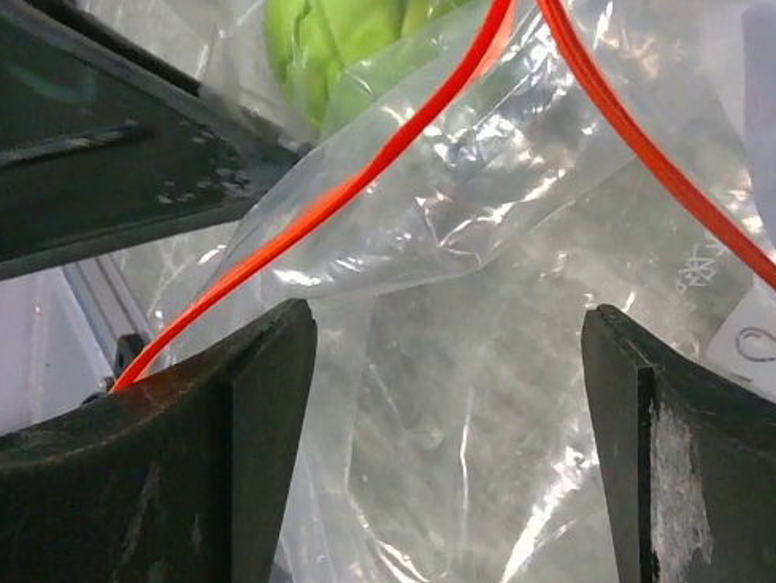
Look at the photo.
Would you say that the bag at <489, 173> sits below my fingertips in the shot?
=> No.
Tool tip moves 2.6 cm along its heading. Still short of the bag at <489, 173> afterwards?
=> Yes.
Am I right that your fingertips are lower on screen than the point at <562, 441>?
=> No.
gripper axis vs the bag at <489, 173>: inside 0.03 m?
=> Yes.
